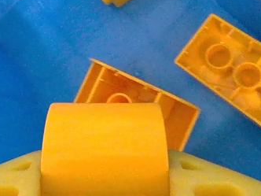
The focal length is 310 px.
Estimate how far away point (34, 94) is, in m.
0.210
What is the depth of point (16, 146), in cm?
15.5
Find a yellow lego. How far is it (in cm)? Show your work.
Position in the image: (103, 146)
Endpoints: (41, 171), (167, 171)
Span in pixels = 167 - 41 = 126 px
Physical span ≈ 3.0 cm
Distance = focal length × physical span / span in pixels = 310 × 3.0 / 126 = 7.4 cm
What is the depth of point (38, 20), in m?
0.223
